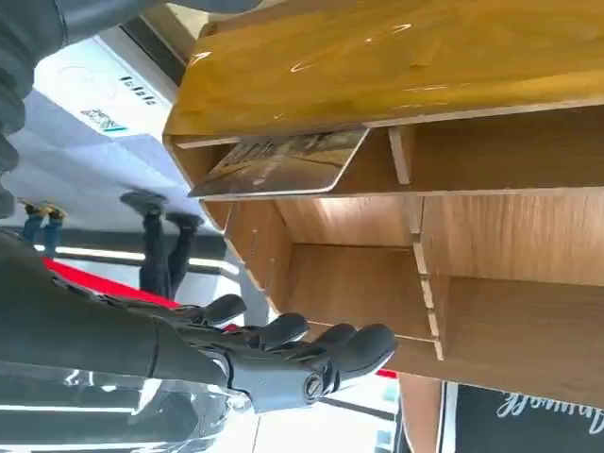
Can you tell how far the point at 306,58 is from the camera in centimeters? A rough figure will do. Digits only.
16
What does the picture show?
A dark robotic hand reaches near a wooden shelf unit that has a thin, flat printed item in one of its compartments.
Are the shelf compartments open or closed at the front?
Open at the front
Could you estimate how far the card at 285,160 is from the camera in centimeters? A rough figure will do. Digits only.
14
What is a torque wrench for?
It tightens bolts or nuts to a set torque.
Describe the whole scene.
A wooden shelf unit with several compartments fills much of the view, with a thin printed item sticking out of one of them. Dark robotic hands are at the left and bottom. In the background, people's legs are visible on a grey floor, and there is a dark sign with white lettering at the lower right.
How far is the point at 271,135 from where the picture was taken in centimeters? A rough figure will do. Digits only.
16
